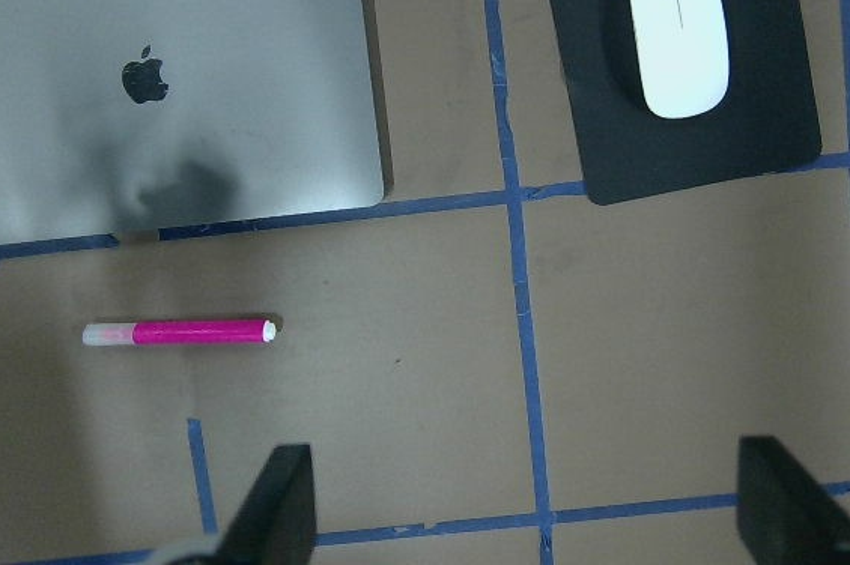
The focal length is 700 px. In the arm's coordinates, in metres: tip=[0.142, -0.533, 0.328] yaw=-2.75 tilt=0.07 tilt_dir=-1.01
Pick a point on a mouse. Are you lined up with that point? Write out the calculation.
Mouse: pixel (679, 17)
Where the gripper would land: (494, 264)
Offset right in the image ≈ 0.123 m
Offset up in the image ≈ 0.162 m
Image right, in the arm's axes = (cos(yaw), sin(yaw)) = (cos(-2.75), sin(-2.75)) = (-0.924, -0.382)
Image up, in the arm's axes = (-sin(yaw), cos(yaw)) = (0.382, -0.924)
Move = offset right × image right + offset up × image up = 0.123 × (-0.924, -0.382) + 0.162 × (0.382, -0.924) = (-0.052, -0.197) m
Target = tip + move = (0.142, -0.533) + (-0.052, -0.197) = (0.090, -0.730) m
Distance to move = √((-0.052)² + (-0.197)²) = 0.204 m
Lined up (within 0.02 m)? 0.204 ≥ 0.02, so no
